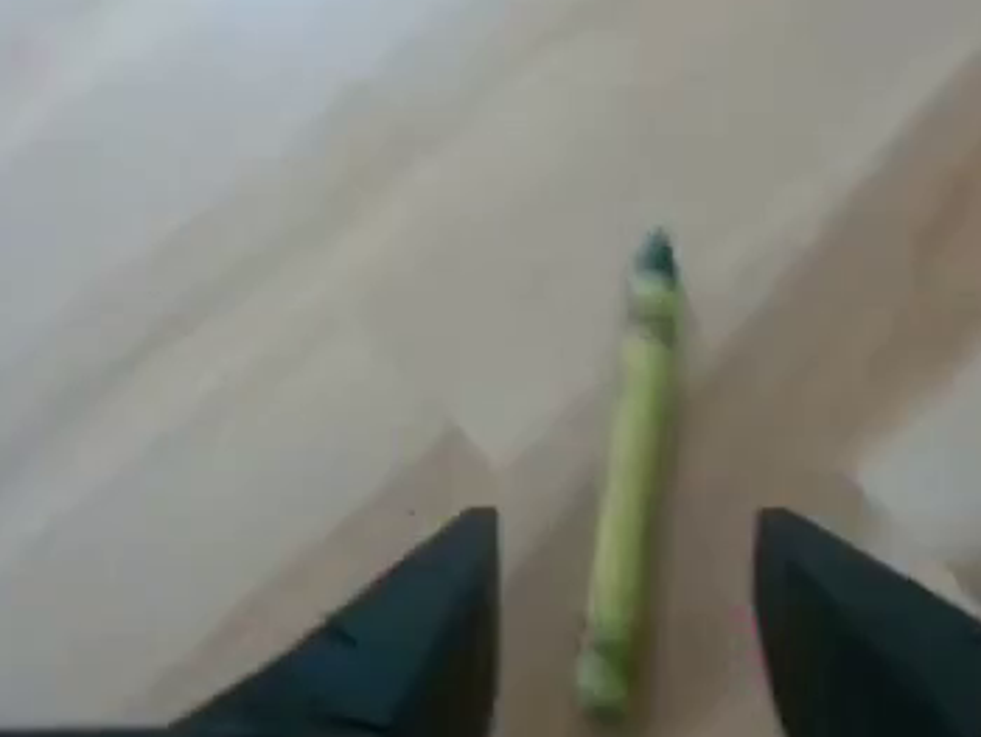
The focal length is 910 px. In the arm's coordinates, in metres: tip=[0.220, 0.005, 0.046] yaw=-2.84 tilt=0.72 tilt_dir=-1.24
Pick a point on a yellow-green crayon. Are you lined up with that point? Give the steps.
Yellow-green crayon: at (626, 480)
Spot straight below the gripper: (624, 616)
Gap right in the image ≈ 0.001 m
Gap up in the image ≈ 0.024 m
Image right, in the arm's axes = (cos(yaw), sin(yaw)) = (cos(-2.84), sin(-2.84)) = (-0.955, -0.297)
Image up, in the arm's axes = (-sin(yaw), cos(yaw)) = (0.297, -0.955)
Move = gap right * image right + gap up * image up = 0.001 * (-0.955, -0.297) + 0.024 * (0.297, -0.955) = (0.006, -0.023) m
New position = tip + move = (0.220, 0.005) + (0.006, -0.023) = (0.226, -0.018) m
Length of the move = sqrt(0.006^2 + (-0.023)^2) = 0.024 m
Lined up (within 0.02 m)? 0.024 >= 0.02, so no
